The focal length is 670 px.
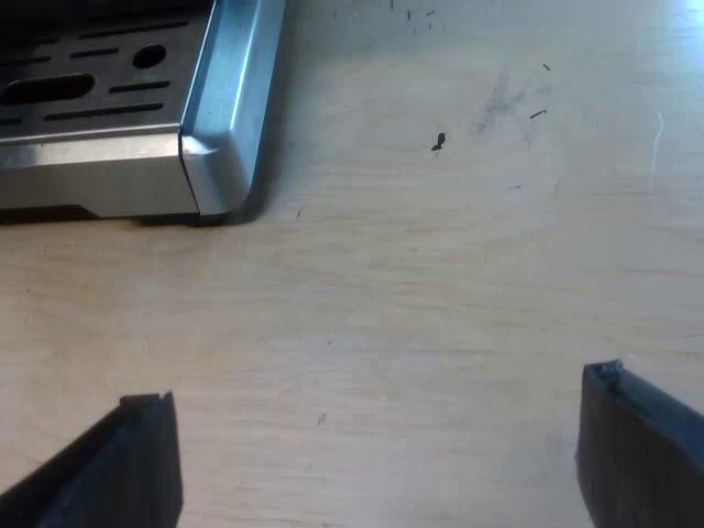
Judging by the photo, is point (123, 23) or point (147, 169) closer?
point (147, 169)

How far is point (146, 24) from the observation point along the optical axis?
0.38 m

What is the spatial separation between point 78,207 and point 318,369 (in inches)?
7.30

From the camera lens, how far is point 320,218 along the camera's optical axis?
1.179ft

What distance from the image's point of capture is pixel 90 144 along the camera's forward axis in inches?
13.26

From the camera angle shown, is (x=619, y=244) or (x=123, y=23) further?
(x=123, y=23)

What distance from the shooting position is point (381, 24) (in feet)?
1.43

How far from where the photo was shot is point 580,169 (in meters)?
0.35

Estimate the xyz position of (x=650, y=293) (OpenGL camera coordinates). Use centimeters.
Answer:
(12.9, -0.8, -30.3)

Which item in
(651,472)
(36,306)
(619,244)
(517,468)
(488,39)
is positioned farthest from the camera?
(488,39)

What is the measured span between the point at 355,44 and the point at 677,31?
7.43 inches

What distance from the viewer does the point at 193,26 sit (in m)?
0.37

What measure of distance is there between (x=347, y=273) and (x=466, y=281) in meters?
0.06

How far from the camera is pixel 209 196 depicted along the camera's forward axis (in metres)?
0.34

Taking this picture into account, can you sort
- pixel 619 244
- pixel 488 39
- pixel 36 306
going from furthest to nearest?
pixel 488 39 > pixel 36 306 > pixel 619 244

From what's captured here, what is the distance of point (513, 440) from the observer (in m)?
0.28

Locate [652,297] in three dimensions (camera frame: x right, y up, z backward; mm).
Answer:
(130, -10, -302)

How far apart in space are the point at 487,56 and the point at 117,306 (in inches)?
10.04

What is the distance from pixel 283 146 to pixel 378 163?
2.36 inches

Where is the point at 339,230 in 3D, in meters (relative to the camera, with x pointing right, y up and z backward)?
(-0.012, 0.024, -0.352)

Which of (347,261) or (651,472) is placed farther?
(347,261)

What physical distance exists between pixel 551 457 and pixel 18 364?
0.854 feet

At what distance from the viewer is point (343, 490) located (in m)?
0.28
